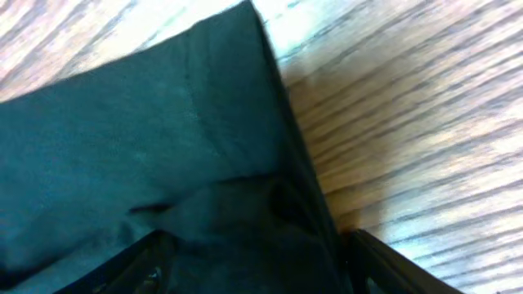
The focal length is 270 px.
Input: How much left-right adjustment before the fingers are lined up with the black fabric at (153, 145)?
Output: Roughly 37 mm left for the black fabric at (153, 145).
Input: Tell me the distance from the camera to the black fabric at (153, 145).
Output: 92 mm or so.
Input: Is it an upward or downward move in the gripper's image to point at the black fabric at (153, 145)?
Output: Up.
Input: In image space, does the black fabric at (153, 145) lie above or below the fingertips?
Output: In the picture, the black fabric at (153, 145) is above the fingertips.
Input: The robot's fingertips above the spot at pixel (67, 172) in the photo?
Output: No.
